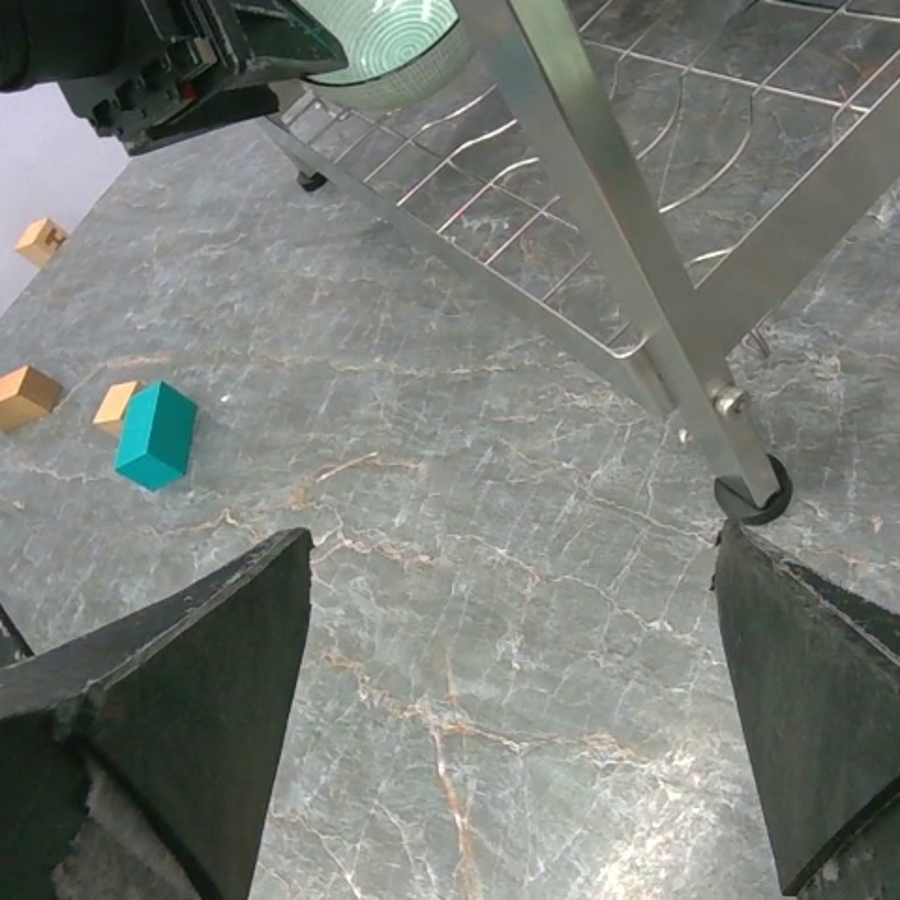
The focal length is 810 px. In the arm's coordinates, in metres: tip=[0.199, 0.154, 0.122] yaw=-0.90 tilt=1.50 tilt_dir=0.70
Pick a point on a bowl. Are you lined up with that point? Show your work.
Bowl: pixel (405, 45)
Spot straight below the gripper: (703, 712)
Error right in the image ≈ -0.068 m
Error up in the image ≈ 0.275 m
Image right, in the arm's axes = (cos(yaw), sin(yaw)) = (cos(-0.90), sin(-0.90)) = (0.622, -0.783)
Image up, in the arm's axes = (-sin(yaw), cos(yaw)) = (0.783, 0.622)
Move = error right × image right + error up × image up = -0.068 × (0.622, -0.783) + 0.275 × (0.783, 0.622) = (0.173, 0.224) m
Goal = tip + move = (0.199, 0.154) + (0.173, 0.224) = (0.372, 0.378) m
Distance to move = √(0.173² + 0.224²) = 0.283 m
Lined up (within 0.02 m)? 0.283 ≥ 0.02, so no
